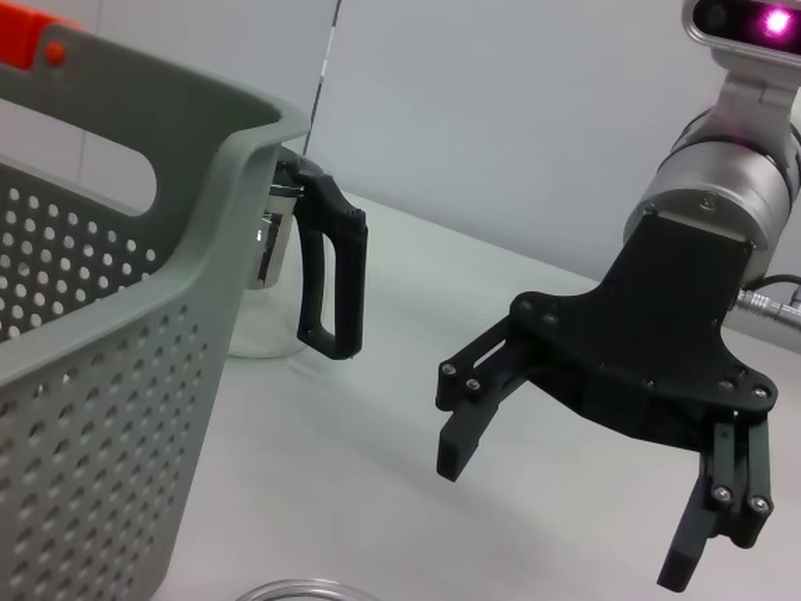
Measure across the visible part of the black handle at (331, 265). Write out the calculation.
Physical size ≈ 11.2 cm
Edges: (323, 172), (339, 359)
Size in the image = √((339 − 323)² + (359 − 172)²) = 188 px
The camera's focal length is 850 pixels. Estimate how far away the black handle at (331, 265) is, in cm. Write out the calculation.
Depth = focal length × physical size / size in the image = 850 × 11.2 / 188 = 50.6 cm
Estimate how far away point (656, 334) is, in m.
0.341
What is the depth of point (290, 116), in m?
0.281
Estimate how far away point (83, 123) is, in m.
0.338
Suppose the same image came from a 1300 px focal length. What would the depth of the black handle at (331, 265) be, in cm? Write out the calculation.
Depth = focal length × physical size / size in the image = 1300 × 11.2 / 188 = 77.4 cm
